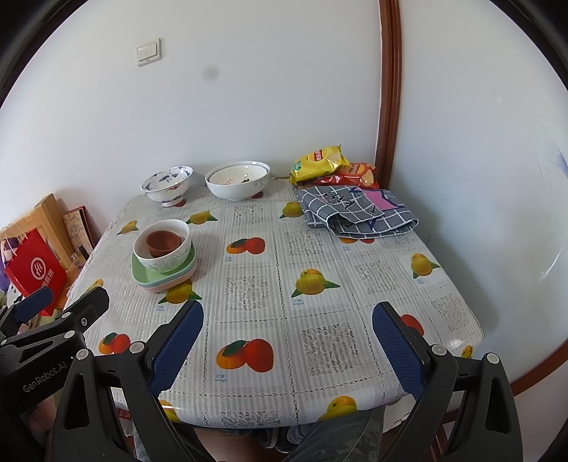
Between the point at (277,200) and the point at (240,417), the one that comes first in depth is the point at (240,417).
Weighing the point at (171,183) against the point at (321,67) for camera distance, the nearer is the point at (321,67).
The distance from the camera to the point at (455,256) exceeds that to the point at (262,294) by 0.109 meters.
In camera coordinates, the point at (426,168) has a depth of 0.551 meters.
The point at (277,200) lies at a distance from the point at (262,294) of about 0.323 meters.
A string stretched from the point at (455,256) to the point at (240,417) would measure 0.617 meters.
